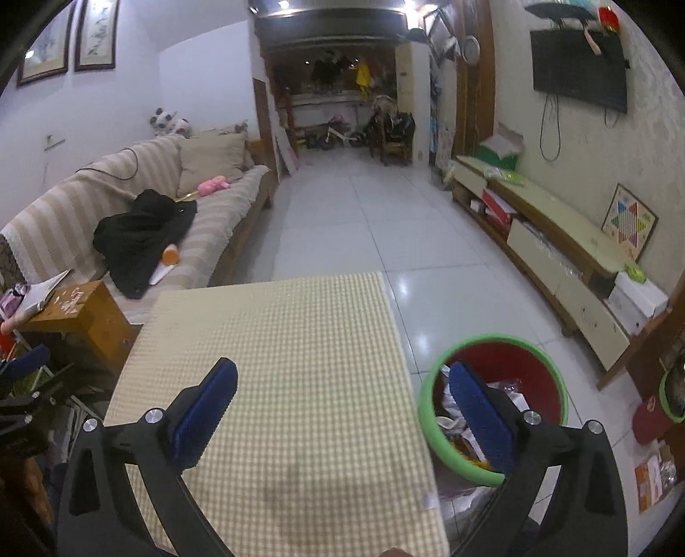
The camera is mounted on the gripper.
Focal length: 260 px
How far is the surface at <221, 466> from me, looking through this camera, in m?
About 0.265 m from the camera.
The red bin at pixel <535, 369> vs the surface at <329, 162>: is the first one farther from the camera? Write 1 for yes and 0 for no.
0
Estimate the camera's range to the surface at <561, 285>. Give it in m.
0.921 m.
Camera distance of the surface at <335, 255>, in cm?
The surface at <335, 255> sits about 146.0 cm away.
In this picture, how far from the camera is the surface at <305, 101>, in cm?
Somewhere near 369.4 cm.
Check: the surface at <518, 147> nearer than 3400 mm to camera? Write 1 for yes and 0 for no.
1
